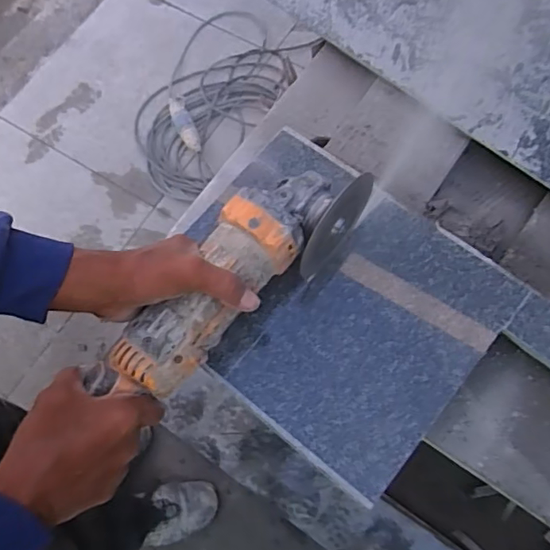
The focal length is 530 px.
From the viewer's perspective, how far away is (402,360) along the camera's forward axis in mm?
489

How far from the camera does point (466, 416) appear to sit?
1.652 feet

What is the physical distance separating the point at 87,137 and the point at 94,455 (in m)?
1.33

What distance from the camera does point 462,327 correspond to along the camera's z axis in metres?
0.50

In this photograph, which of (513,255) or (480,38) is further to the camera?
(480,38)

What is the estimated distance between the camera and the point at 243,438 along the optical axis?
1182 millimetres

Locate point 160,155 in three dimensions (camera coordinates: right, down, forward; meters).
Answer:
(-0.317, -0.332, 1.482)

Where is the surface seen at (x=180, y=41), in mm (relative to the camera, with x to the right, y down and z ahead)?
(-292, -723, 1655)

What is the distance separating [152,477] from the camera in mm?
1177

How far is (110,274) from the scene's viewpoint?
40.3 centimetres

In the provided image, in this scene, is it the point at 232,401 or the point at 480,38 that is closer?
the point at 480,38

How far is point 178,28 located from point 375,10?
3.955 ft

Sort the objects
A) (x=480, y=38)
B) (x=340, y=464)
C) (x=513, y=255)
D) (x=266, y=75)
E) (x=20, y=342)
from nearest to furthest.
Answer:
(x=340, y=464), (x=513, y=255), (x=480, y=38), (x=20, y=342), (x=266, y=75)

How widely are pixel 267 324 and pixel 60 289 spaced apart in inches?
7.62

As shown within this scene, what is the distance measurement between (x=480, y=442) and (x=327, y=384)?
15.3cm

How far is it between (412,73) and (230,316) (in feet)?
1.18

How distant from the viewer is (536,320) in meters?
0.49

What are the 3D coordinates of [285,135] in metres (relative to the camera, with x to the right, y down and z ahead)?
(0.012, -0.152, 0.582)

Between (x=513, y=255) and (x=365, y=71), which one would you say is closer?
(x=513, y=255)

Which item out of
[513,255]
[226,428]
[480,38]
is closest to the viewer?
[513,255]

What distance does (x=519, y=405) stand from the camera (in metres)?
0.50

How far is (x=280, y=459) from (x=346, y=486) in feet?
2.43

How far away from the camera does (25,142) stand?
5.027 ft
